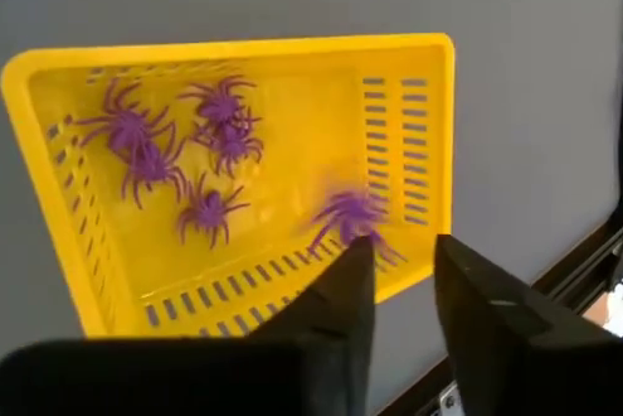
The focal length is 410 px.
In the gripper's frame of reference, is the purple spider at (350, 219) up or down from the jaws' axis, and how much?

down 41 millimeters

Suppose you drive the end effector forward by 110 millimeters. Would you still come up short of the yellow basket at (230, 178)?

nope

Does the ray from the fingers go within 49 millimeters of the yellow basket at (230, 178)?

nope

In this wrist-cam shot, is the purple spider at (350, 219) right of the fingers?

nope

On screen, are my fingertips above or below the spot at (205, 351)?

above

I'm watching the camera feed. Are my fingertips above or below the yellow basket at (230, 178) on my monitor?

below

